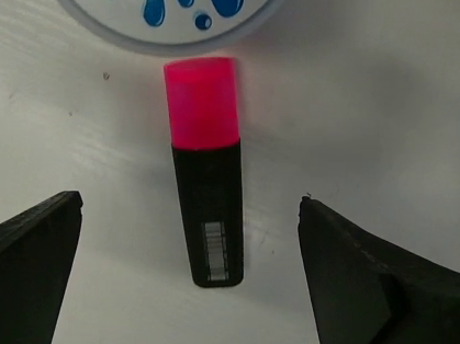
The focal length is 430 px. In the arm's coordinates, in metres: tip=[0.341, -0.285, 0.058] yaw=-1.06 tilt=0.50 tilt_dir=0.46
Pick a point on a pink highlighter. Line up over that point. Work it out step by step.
Pink highlighter: pixel (200, 84)
Going straight down, the gripper lands at: (187, 174)
Error right in the picture ~ 0.005 m
Error up in the picture ~ 0.036 m
Picture right, in the arm's axes = (cos(yaw), sin(yaw)) = (cos(-1.06), sin(-1.06)) = (0.489, -0.872)
Picture up, in the arm's axes = (-sin(yaw), cos(yaw)) = (0.872, 0.489)
Move = error right * picture right + error up * picture up = 0.005 * (0.489, -0.872) + 0.036 * (0.872, 0.489) = (0.034, 0.013) m
Goal = tip + move = (0.341, -0.285) + (0.034, 0.013) = (0.375, -0.272) m
Distance to move = sqrt(0.034**2 + 0.013**2) = 0.036 m
Lined up to begin with (within 0.02 m)? 0.036 >= 0.02, so no
